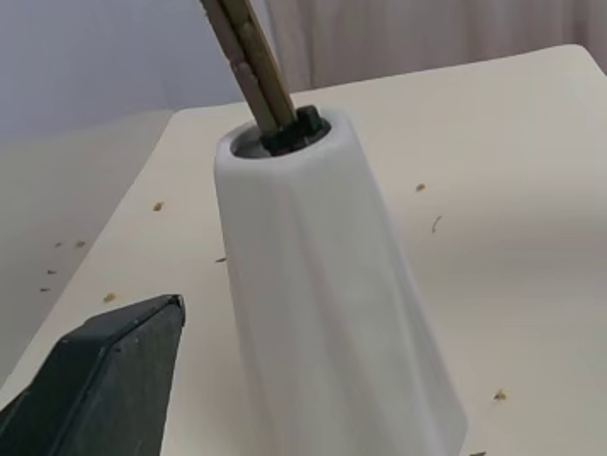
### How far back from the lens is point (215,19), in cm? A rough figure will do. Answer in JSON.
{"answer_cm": 18}

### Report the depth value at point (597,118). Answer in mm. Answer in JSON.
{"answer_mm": 493}

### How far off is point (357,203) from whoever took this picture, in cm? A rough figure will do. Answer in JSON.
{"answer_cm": 19}

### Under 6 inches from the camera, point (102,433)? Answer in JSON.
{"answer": true}

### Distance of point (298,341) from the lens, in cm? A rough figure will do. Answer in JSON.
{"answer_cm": 20}

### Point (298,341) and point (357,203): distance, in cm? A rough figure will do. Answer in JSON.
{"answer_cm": 4}

